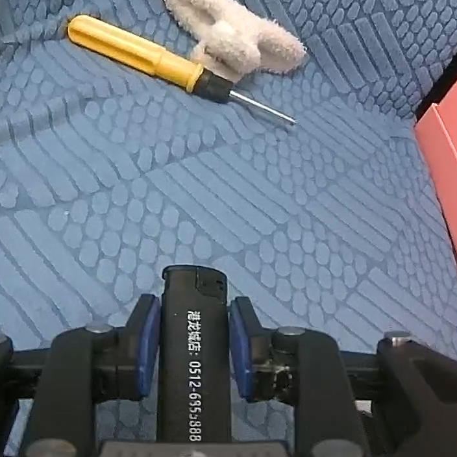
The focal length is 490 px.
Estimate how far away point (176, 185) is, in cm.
27.0
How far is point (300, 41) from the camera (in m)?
0.367
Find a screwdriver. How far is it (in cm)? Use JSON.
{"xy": [86, 31], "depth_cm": 31.1}
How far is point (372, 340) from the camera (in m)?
0.248
